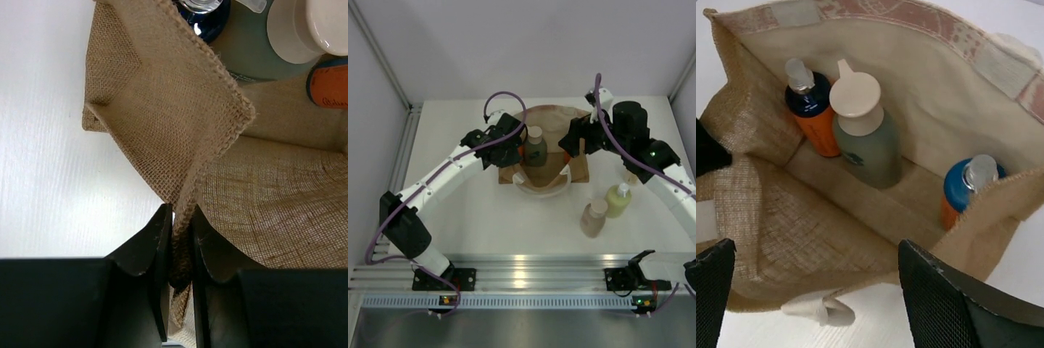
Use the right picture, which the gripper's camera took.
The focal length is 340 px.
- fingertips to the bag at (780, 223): 0.285 m
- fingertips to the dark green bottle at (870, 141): 0.224 m
